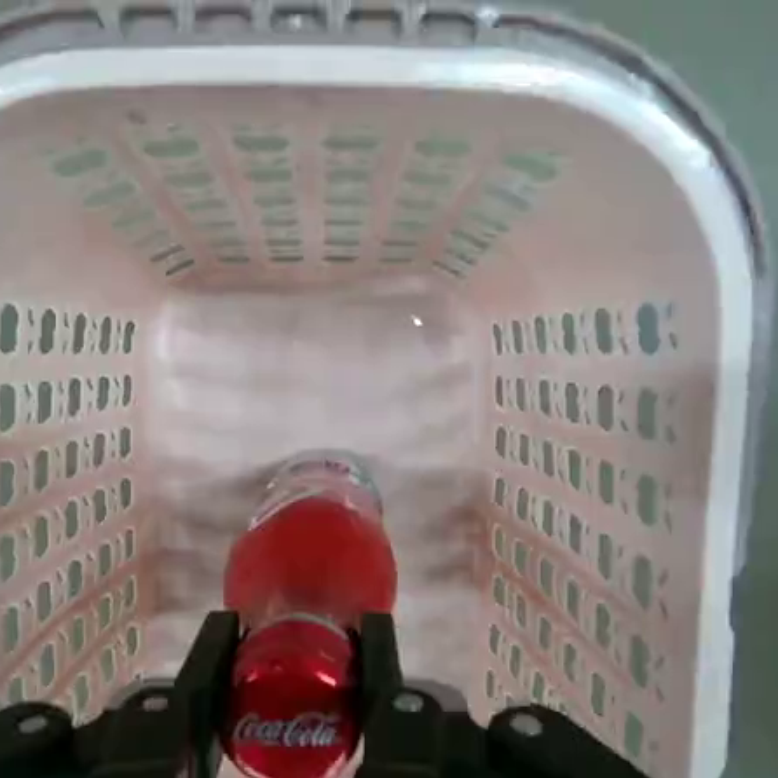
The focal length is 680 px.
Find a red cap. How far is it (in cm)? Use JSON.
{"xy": [290, 733], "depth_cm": 11.8}
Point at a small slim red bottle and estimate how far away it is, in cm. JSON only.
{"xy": [309, 567], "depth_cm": 16.7}
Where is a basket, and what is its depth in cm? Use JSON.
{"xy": [147, 253], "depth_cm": 24.3}
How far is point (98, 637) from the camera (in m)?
0.258
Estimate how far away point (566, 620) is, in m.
0.231
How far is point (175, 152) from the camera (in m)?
0.165
